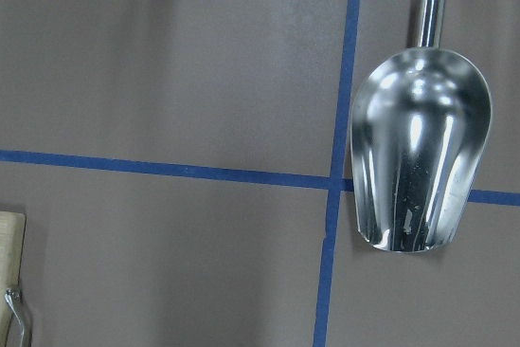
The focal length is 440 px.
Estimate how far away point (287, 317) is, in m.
0.356
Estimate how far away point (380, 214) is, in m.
0.329
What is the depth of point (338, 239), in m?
0.354
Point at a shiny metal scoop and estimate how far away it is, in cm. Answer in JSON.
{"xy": [418, 153], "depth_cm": 31.5}
